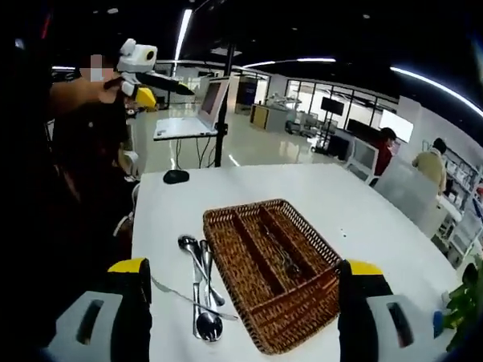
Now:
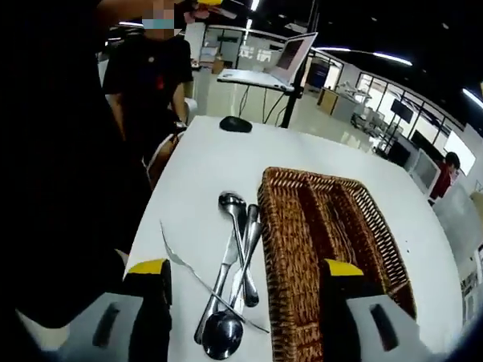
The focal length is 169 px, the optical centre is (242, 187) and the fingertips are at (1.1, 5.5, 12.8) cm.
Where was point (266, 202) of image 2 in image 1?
[209, 237]
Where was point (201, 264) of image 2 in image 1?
[181, 287]
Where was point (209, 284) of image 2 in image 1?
[190, 298]
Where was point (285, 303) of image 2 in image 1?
[239, 297]
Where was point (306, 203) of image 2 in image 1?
[240, 228]
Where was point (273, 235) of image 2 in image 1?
[218, 257]
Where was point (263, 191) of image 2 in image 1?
[205, 229]
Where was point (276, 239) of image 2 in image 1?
[220, 259]
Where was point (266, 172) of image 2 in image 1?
[205, 215]
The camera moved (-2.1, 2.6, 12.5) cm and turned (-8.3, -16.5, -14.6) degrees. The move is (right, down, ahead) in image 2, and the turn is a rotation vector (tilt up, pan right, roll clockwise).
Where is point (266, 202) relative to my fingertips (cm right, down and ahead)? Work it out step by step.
Same point in image 1: (209, 237)
Lens distortion: too large to triangulate
Depth by eye ≈ 25.7 cm
Right of the camera ≈ 3.8 cm
Down from the camera ≈ 2.2 cm
Offset = (right, down, depth) - fingertips = (3.8, 2.2, 25.7) - (1.1, 5.5, 12.8) = (2.7, -3.3, 12.9) cm
Would closing now pinch that exact spot? no
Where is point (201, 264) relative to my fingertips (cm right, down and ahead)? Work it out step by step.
Same point in image 1: (181, 287)
Lens distortion: too large to triangulate
Depth by eye ≈ 19.7 cm
Right of the camera ≈ -5.3 cm
Down from the camera ≈ 10.0 cm
Offset = (right, down, depth) - fingertips = (-5.3, 10.0, 19.7) - (1.1, 5.5, 12.8) = (-6.4, 4.5, 6.9) cm
Would closing now pinch that exact spot? no
